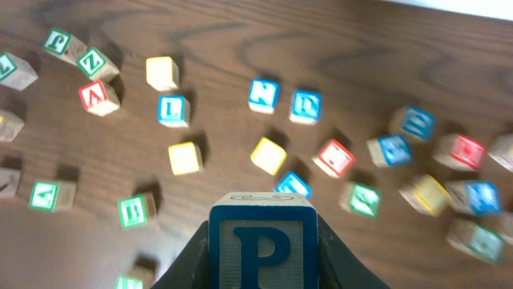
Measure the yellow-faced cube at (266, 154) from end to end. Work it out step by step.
Real size ~ 3.4 cm
Endpoints: (256, 148), (282, 164)
Apparent size = sqrt((282 - 256)**2 + (164 - 148)**2) = 31 px
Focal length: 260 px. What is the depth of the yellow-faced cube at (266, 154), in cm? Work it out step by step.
Depth = focal length * real size / apparent size = 260 * 3.4 / 31 = 28.5 cm
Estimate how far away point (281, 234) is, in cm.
7.6
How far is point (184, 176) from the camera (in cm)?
32.6
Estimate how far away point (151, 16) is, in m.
0.353
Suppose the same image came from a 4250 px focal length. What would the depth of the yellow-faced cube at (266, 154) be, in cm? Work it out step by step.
Depth = focal length * real size / apparent size = 4250 * 3.4 / 31 = 466.1 cm
